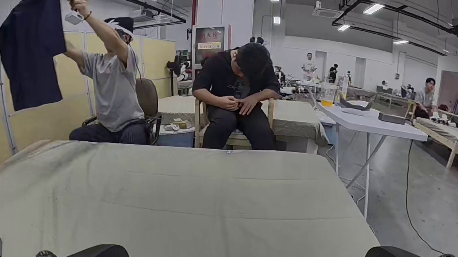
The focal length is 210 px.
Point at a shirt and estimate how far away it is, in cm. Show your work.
Position in the image: (216, 77)
Opposite edges: (201, 68), (279, 88)
Size in the image = √((279 - 201)² + (88 - 68)²) = 81 px
Real size ≈ 57.0 cm
Depth = focal length × real size / size in the image = 210 × 57.0 / 81 = 147.8 cm
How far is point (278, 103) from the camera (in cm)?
253.8
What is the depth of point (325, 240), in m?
0.479
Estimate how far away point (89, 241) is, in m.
0.405
